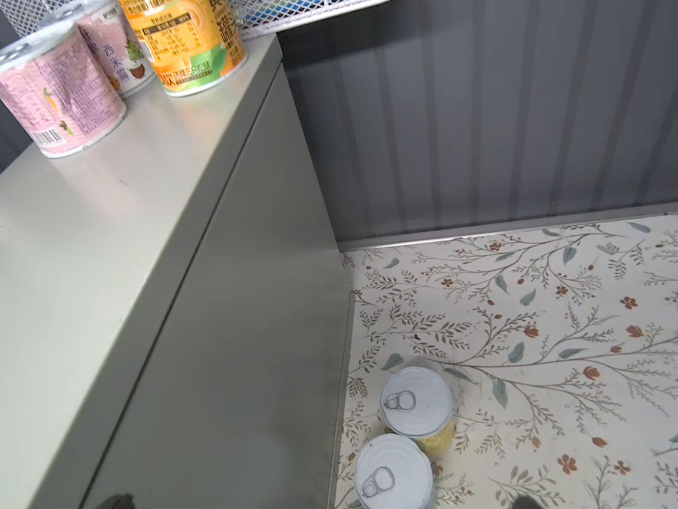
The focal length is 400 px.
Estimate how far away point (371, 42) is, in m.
0.48
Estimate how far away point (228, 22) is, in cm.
30.0
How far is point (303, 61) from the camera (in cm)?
50.7
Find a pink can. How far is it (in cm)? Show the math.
Pixel: (43, 74)
Endpoints: (14, 116), (97, 64)
Apparent span = sqrt((97 - 14)^2 + (116 - 64)^2) = 98 px
Physical span ≈ 6.8 cm
Depth = focal length * physical span / apparent span = 400 * 6.8 / 98 = 27.8 cm
